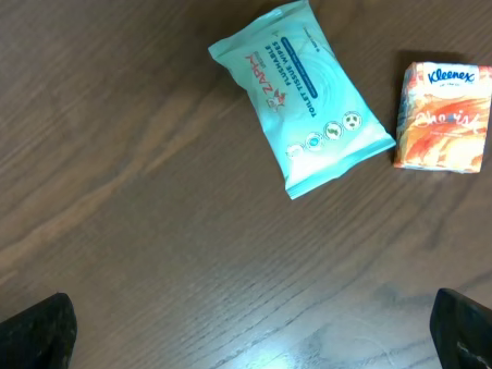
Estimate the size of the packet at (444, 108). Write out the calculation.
Physical size ≈ 7.1 cm
Edges: (439, 169), (448, 64)
Size in pixels = sqrt((448 - 439)^2 + (169 - 64)^2) = 105 px
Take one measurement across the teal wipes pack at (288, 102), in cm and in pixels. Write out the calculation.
Physical size ≈ 6.9 cm
Edges: (259, 119), (343, 72)
Size in pixels = sqrt((343 - 259)^2 + (119 - 72)^2) = 96 px
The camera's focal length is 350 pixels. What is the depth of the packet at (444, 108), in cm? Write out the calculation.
Depth = focal length * physical size / size in pixels = 350 * 7.1 / 105 = 23.7 cm
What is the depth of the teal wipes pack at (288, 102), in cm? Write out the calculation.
Depth = focal length * physical size / size in pixels = 350 * 6.9 / 96 = 25.2 cm
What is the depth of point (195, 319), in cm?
28.3
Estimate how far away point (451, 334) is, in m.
0.087
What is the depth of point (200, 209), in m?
0.285
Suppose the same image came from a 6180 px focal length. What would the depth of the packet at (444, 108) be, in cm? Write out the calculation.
Depth = focal length * physical size / size in pixels = 6180 * 7.1 / 105 = 417.9 cm
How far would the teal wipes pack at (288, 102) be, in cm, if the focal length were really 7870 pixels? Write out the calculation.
Depth = focal length * physical size / size in pixels = 7870 * 6.9 / 96 = 565.7 cm
